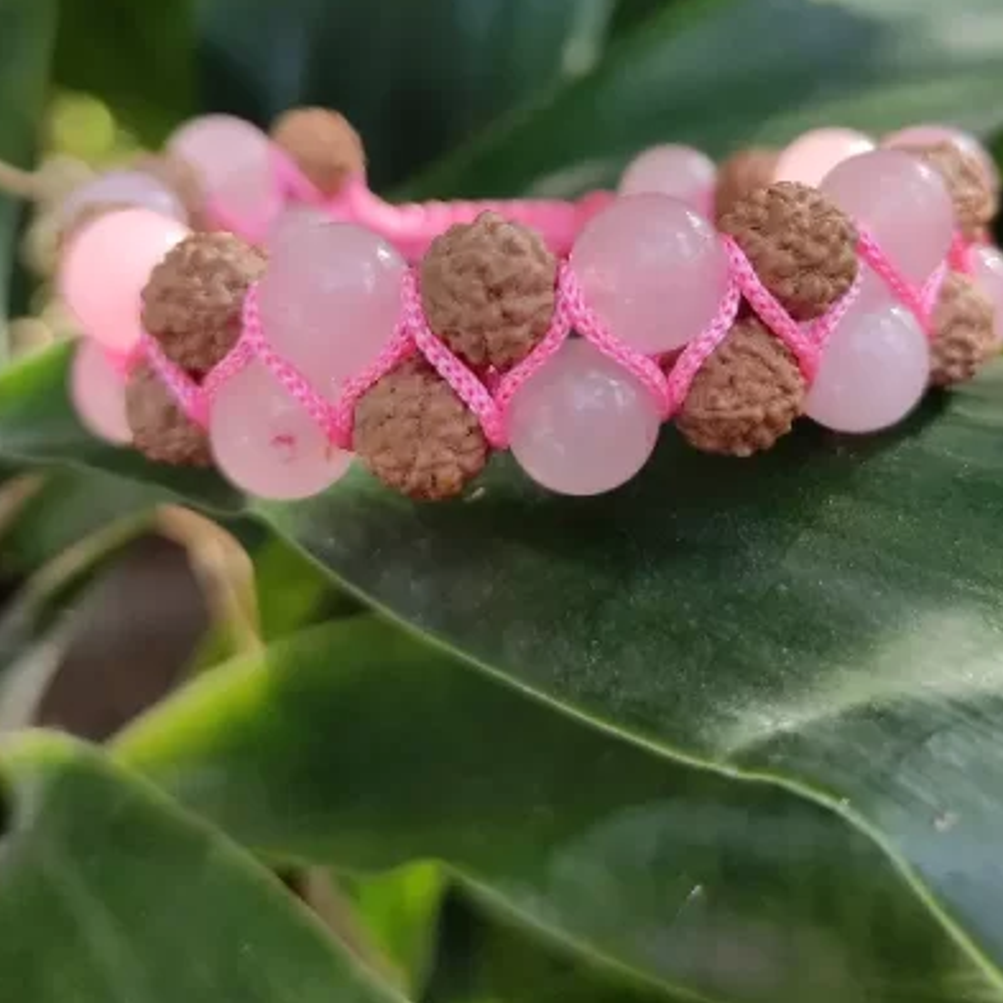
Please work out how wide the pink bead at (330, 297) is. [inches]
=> 0.4in
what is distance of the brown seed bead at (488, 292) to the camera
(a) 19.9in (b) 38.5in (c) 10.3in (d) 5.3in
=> d
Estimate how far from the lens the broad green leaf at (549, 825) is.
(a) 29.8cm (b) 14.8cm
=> b
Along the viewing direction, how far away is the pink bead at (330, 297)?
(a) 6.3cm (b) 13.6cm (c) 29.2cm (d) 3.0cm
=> b
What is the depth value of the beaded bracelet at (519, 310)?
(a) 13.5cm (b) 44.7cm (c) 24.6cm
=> a
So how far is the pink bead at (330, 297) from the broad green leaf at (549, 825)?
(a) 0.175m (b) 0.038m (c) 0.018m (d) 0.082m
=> b
